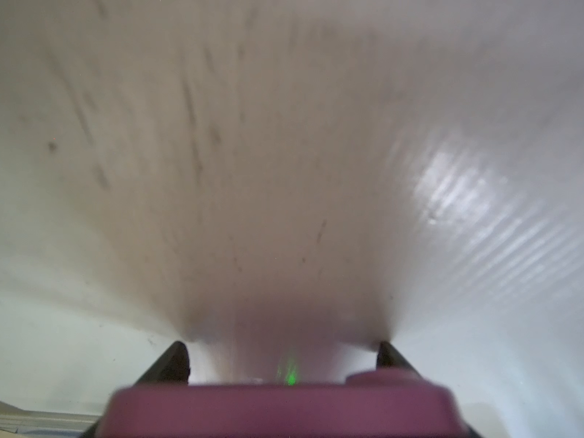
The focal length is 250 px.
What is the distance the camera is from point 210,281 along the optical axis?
0.233 feet

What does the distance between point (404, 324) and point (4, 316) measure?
5.84 inches

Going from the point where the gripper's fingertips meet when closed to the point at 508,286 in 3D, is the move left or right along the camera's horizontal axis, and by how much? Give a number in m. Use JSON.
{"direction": "right", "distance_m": 0.063}

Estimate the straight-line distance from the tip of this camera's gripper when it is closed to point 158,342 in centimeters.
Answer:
5.2

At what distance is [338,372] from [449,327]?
57 millimetres

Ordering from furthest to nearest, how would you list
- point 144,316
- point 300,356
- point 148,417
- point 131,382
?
1. point 131,382
2. point 300,356
3. point 144,316
4. point 148,417

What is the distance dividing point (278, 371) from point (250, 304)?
0.061 metres

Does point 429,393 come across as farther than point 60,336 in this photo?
No

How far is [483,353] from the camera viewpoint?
100 mm

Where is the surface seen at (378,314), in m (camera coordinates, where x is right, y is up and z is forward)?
(0.028, -0.029, 0.081)

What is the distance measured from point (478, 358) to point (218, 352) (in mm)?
109

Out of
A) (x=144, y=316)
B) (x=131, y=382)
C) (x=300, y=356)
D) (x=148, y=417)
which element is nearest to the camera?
(x=148, y=417)

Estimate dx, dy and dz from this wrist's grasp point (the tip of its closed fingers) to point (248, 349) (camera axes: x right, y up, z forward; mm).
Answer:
(-15, -1, 10)

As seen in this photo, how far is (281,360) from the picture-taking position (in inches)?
4.37

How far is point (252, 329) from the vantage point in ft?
0.297

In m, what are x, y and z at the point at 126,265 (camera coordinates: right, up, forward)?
(-0.047, -0.012, 0.067)

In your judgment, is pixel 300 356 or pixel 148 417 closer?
pixel 148 417

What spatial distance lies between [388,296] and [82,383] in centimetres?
18.5

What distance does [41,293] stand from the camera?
7.8cm

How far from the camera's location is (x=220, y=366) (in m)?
0.118

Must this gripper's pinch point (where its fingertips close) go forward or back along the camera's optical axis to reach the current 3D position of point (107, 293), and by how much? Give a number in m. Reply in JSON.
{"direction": "back", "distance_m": 0.018}

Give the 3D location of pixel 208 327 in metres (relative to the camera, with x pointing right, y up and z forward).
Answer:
(-0.032, -0.038, 0.091)

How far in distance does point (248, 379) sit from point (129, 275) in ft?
0.293

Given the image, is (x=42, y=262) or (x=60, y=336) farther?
(x=60, y=336)

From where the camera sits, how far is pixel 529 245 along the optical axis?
5.8 cm

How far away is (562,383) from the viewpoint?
0.388ft

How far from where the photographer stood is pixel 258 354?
107 millimetres
